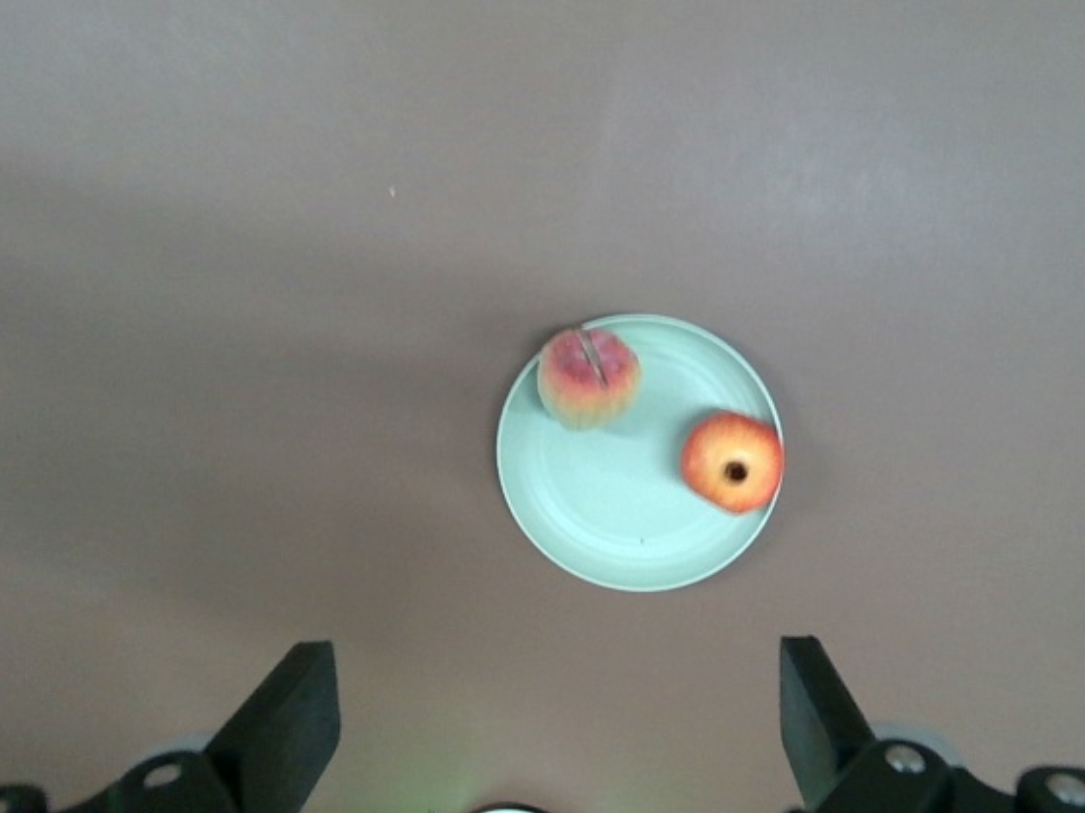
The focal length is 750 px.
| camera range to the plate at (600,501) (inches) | 24.2 |
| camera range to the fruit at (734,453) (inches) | 21.4 |
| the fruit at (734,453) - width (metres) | 0.075 |
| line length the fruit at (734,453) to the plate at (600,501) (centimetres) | 13.0 |
